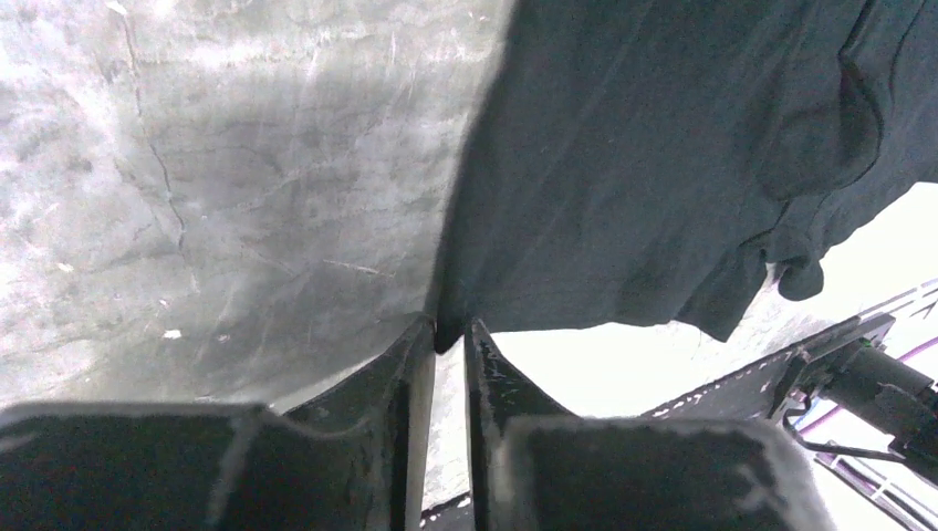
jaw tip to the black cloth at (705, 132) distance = 4.7 inches.
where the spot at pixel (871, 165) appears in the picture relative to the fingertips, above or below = Above.
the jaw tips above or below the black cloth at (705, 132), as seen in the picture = Below.
